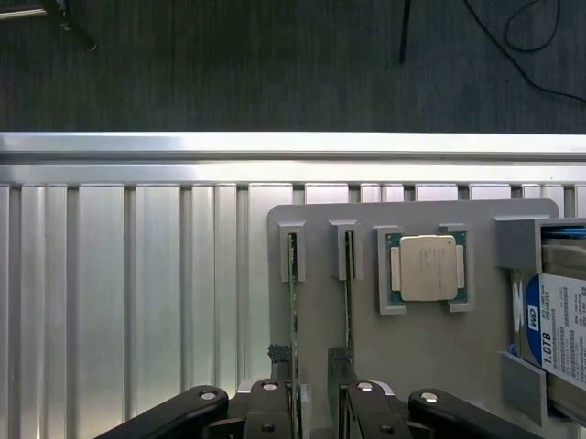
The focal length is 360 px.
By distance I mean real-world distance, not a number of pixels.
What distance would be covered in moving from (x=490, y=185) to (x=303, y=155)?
0.138m

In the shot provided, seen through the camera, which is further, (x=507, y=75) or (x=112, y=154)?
(x=507, y=75)

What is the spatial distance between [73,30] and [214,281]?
3.527 feet

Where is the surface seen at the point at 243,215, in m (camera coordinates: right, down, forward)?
(-0.035, -0.006, 0.257)

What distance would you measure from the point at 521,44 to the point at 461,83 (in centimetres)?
23.9

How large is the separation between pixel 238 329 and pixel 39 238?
0.153 metres

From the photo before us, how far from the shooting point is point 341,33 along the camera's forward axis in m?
1.113

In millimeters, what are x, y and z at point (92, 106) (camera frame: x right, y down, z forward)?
(-600, -353, 1075)

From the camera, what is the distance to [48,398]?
0.248 metres

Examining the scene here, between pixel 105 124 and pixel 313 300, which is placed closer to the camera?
pixel 313 300

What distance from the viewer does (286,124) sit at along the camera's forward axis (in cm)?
109.8

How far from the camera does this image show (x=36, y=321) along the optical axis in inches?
9.78

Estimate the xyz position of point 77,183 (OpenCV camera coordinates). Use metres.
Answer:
(-0.151, -0.028, 0.251)

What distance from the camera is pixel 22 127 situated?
106.7 cm

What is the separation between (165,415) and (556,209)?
282mm

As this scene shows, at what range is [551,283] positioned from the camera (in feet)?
0.689

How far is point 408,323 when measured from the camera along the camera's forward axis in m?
0.248

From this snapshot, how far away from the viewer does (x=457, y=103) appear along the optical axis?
1.123 metres

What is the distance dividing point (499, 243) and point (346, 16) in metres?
1.091

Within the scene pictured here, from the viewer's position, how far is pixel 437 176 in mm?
260

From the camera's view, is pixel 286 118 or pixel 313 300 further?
pixel 286 118
